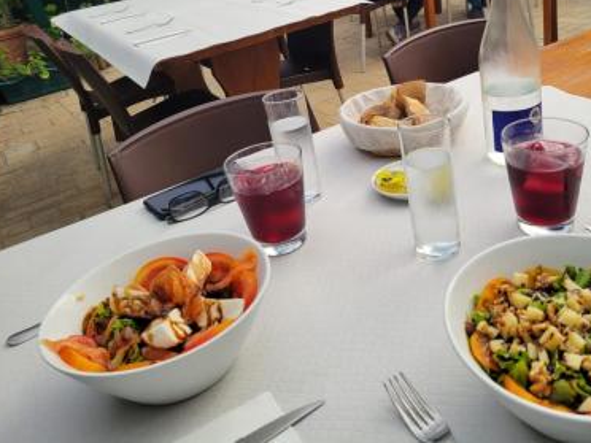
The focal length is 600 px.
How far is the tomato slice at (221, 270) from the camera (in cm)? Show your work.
Endpoints: (217, 252), (217, 284)
Real size: about 3.8 cm
Size in the image = 284 - 252 = 32 px
Distance = focal length * real size / size in the image = 600 * 3.8 / 32 = 71.2 cm
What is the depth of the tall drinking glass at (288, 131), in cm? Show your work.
Endpoints: (282, 88), (308, 202)
Real size: about 20.3 cm
Size in the image = sqrt((308 - 282)^2 + (202 - 88)^2) = 117 px
Distance = focal length * real size / size in the image = 600 * 20.3 / 117 = 104.1 cm
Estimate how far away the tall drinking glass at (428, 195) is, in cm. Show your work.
Endpoints: (423, 122), (441, 259)
Real size: about 17.9 cm
Size in the image = sqrt((441 - 423)^2 + (259 - 122)^2) = 138 px
Distance = focal length * real size / size in the image = 600 * 17.9 / 138 = 77.8 cm
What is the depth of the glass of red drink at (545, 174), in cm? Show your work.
Endpoints: (545, 116), (545, 233)
Real size: about 15.1 cm
Size in the image = 233 - 116 = 117 px
Distance = focal length * real size / size in the image = 600 * 15.1 / 117 = 77.4 cm
